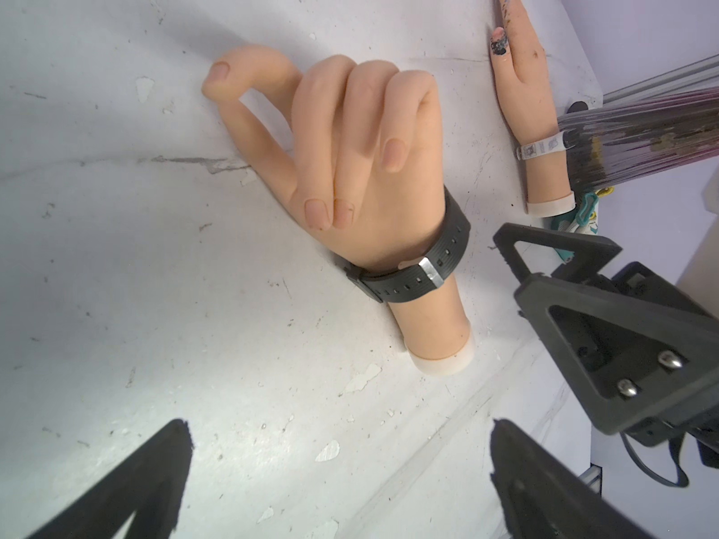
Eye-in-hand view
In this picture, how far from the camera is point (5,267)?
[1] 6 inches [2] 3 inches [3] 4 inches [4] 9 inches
3
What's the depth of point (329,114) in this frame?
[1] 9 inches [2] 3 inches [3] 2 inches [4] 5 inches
4
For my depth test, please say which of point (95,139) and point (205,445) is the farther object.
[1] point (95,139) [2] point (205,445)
2
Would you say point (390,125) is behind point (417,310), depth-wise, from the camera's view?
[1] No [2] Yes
1
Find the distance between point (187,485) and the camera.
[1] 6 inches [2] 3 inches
1
